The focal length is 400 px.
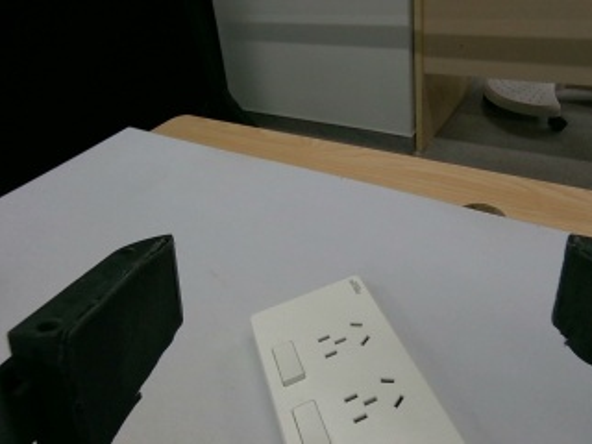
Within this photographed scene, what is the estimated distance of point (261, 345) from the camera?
0.264 meters

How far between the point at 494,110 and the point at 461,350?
5.922 ft

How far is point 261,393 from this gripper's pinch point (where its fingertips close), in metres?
0.189

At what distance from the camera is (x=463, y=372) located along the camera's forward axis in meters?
0.245

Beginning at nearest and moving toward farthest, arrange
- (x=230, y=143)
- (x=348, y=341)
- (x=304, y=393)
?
(x=304, y=393) → (x=348, y=341) → (x=230, y=143)

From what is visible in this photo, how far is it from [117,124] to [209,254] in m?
0.890

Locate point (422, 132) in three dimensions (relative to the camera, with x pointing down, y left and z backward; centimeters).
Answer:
(-35.8, -50.6, -156.2)

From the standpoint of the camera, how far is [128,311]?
7.4cm

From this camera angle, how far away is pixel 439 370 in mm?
249

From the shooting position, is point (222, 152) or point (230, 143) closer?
point (222, 152)

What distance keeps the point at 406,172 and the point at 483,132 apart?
1385mm

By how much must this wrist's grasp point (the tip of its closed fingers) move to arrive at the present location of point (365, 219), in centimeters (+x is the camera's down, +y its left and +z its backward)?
(-1.1, -4.8, -26.8)

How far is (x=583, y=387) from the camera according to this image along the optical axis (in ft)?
0.729

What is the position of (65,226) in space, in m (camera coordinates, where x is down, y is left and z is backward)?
(0.005, 0.256, -0.470)

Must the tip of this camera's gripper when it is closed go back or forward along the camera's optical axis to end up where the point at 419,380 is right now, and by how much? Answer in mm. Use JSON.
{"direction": "forward", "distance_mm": 112}

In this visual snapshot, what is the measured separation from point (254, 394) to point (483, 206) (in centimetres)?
28.2

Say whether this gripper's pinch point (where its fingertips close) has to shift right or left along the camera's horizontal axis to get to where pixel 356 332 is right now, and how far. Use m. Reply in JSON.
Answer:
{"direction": "right", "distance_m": 0.021}

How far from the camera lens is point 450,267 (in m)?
0.313

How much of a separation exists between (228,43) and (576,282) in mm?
1979

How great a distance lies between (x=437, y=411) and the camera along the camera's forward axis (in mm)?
207

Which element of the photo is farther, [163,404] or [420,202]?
[420,202]

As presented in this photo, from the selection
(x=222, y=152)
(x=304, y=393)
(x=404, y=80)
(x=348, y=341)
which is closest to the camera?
(x=304, y=393)

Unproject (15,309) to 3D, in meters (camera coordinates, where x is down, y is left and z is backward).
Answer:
(0.078, 0.247, -0.375)

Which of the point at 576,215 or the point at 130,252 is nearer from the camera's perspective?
the point at 130,252

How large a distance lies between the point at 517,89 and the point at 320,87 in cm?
85.1

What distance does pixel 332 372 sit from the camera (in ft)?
0.779

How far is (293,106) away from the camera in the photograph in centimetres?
184.2
